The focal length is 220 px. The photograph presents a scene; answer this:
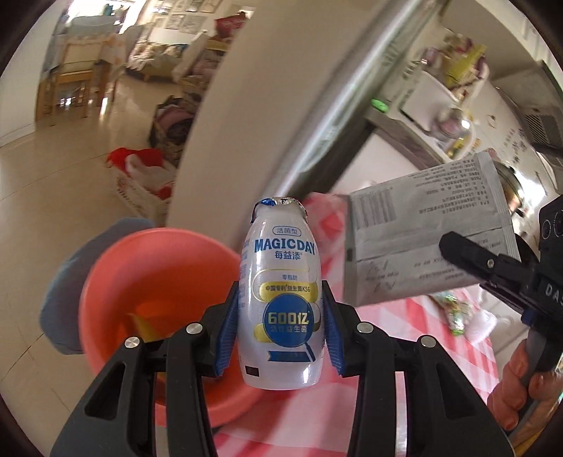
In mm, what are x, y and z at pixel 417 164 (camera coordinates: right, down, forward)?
(356, -181, 474)

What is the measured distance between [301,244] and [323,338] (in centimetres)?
4.7

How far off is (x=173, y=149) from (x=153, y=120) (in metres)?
0.344

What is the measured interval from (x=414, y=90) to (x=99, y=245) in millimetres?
662

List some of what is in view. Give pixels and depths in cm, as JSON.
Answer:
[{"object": "orange basin", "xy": [155, 267], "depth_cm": 25.7}, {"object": "sachet", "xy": [422, 243], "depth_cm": 12.1}]

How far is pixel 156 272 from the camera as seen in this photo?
265mm

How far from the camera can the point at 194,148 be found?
398 mm

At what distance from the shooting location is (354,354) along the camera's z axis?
0.221 ft

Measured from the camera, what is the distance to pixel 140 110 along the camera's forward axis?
5.088 feet

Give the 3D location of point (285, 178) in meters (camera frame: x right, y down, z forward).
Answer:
(0.004, -0.077, 0.303)

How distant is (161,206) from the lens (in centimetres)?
74.4

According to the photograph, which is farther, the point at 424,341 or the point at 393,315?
the point at 393,315

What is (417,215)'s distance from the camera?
0.125m

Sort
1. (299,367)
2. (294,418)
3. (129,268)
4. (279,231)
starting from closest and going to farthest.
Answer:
1. (299,367)
2. (279,231)
3. (294,418)
4. (129,268)

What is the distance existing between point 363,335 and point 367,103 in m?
0.564

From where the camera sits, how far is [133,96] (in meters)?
1.714

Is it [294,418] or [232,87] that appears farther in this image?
[232,87]

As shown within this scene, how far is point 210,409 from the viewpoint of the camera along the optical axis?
128 millimetres
